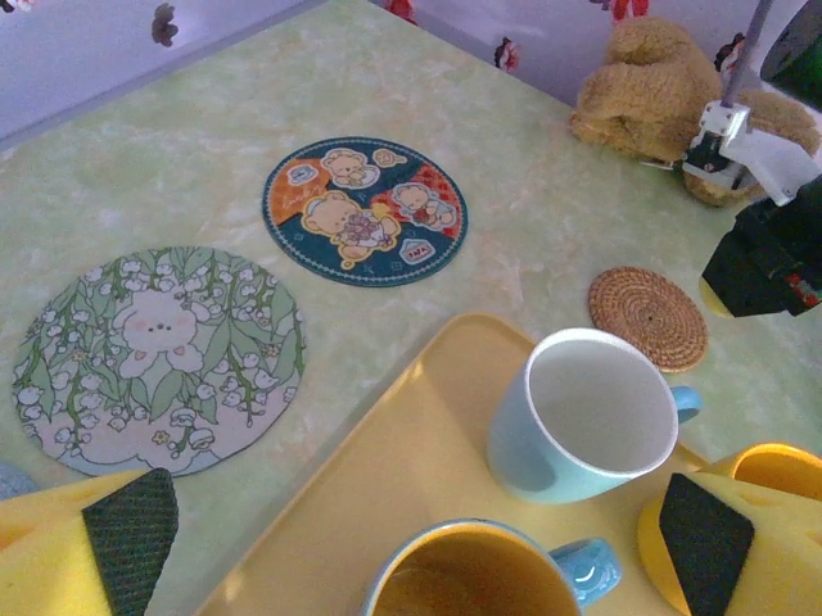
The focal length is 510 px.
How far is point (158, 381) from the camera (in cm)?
32.7
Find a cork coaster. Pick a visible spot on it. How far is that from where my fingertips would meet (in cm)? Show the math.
Where the fingertips would meet: at (416, 465), depth ≈ 9.5 cm
Cork coaster: at (635, 304), depth ≈ 43.7 cm
Ahead = object depth - fingertip depth = 43.7 - 9.5 = 34.2 cm
Right of the fingertips ≈ 19.4 cm
Down from the fingertips ≈ -3.2 cm
Total distance = √(ahead² + right² + down²) = √(34.2² + 19.4² + (-3.2)²) = 39.4 cm
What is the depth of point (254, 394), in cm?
33.5
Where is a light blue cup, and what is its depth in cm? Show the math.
Position in the image: (588, 416)
Edge pixels: (534, 501), (637, 350)
Size in pixels = √((637 - 534)² + (501 - 350)²) = 183 px
Real size ≈ 10.5 cm
Depth = focal length · real size / size in pixels = 510 · 10.5 / 183 = 29.3 cm
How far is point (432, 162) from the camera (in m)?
0.502
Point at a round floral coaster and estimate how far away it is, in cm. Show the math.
Position in the image: (161, 365)
Edge pixels: (17, 360), (303, 360)
Size in pixels = 303 - 17 = 286 px
Real size ≈ 18.0 cm
Depth = focal length · real size / size in pixels = 510 · 18.0 / 286 = 32.1 cm
